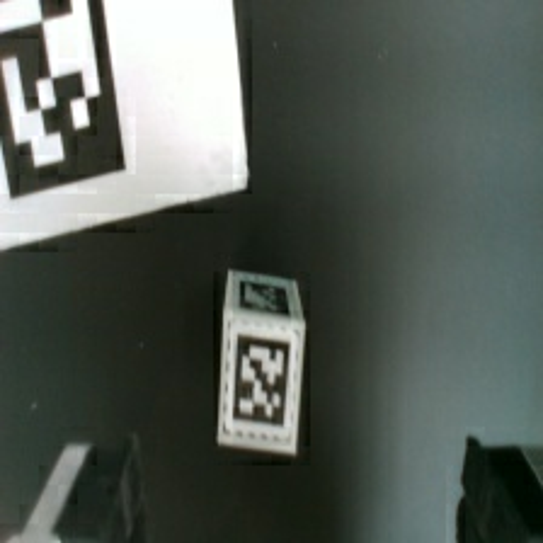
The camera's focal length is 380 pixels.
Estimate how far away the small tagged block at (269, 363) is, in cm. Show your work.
Actual size ≈ 3.0 cm
Edges: (221, 361), (301, 365)
Apparent size = sqrt((301 - 221)^2 + (365 - 361)^2) = 80 px
Depth = focal length * actual size / apparent size = 380 * 3.0 / 80 = 14.2 cm
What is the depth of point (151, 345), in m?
0.17
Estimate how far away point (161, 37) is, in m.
0.15
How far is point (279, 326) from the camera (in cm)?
14.2
